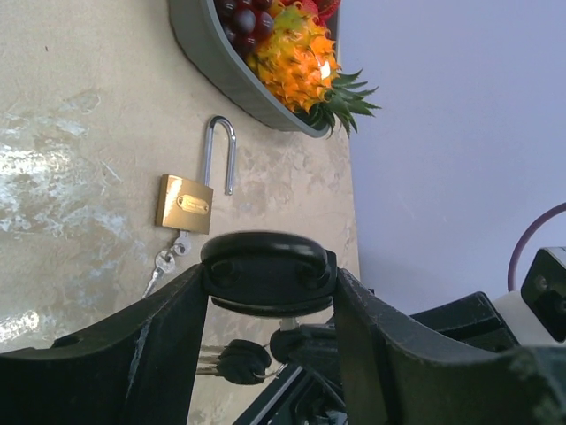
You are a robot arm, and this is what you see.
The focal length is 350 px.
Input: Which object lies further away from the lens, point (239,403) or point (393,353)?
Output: I'd go with point (239,403).
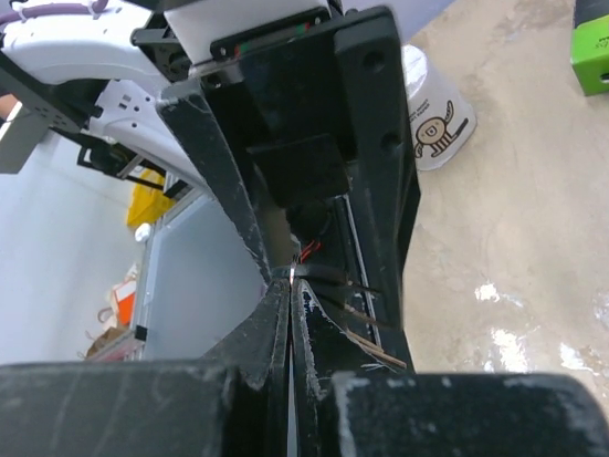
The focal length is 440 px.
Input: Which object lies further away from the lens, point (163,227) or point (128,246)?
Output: I'd go with point (128,246).
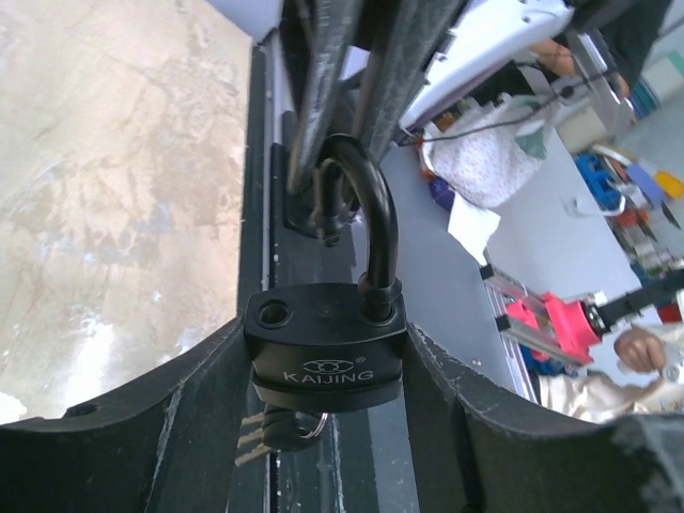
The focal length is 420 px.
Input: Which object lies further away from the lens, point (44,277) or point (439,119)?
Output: I'd go with point (439,119).
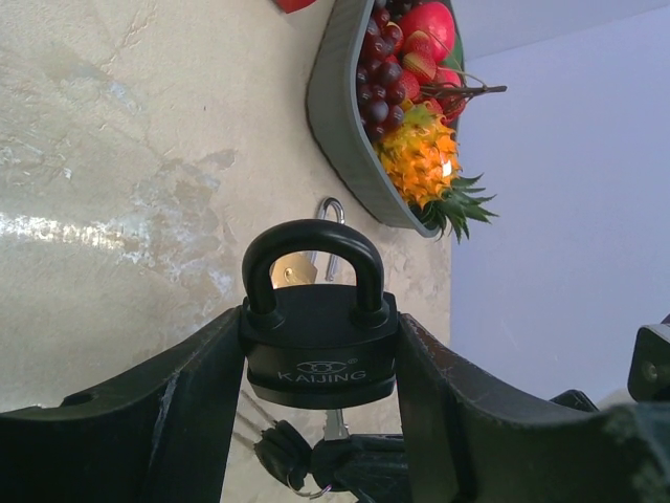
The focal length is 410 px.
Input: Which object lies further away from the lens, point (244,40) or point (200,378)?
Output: I'd go with point (244,40).
